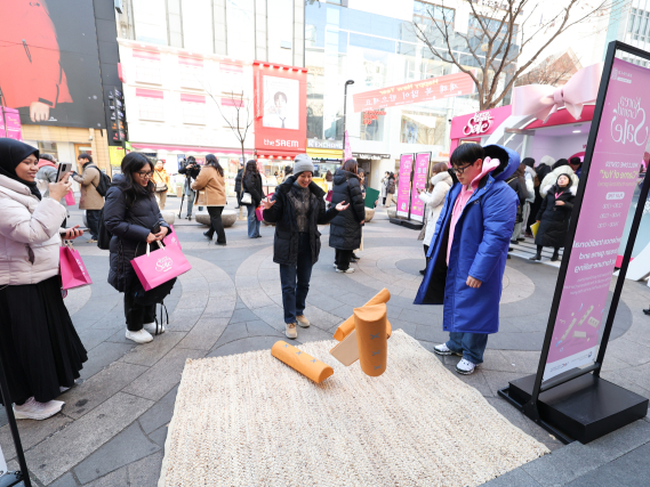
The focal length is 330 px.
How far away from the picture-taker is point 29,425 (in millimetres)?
2163

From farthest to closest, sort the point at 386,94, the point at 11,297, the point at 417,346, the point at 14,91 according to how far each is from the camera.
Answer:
the point at 14,91
the point at 386,94
the point at 417,346
the point at 11,297

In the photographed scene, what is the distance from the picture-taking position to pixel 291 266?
3275mm

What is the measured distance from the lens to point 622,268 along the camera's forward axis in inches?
91.4

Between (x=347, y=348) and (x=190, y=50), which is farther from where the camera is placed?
(x=190, y=50)

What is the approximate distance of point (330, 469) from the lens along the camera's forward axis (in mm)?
1846

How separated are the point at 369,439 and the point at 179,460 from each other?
43.7 inches

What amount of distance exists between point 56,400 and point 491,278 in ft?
10.7

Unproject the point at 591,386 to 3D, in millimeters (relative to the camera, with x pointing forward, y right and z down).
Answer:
(2387, 1927, 1031)

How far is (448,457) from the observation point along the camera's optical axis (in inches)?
76.5

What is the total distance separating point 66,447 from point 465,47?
29462 mm

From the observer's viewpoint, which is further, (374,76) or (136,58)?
(374,76)

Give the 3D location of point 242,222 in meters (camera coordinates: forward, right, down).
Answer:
(10.20, -2.51, -0.64)

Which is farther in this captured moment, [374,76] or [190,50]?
[374,76]

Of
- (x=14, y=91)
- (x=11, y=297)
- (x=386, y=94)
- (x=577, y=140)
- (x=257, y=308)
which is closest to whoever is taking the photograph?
(x=11, y=297)

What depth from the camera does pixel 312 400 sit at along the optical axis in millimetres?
2406

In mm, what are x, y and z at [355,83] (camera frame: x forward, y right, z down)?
(24643, 2307, -11890)

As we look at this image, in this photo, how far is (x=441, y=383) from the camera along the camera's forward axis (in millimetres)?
2652

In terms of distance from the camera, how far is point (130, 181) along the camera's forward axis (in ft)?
9.31

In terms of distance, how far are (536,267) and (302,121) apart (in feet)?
60.8

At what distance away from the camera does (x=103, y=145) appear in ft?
69.4

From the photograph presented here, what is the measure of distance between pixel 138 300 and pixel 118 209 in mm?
823

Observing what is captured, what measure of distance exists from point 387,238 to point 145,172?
21.2 ft
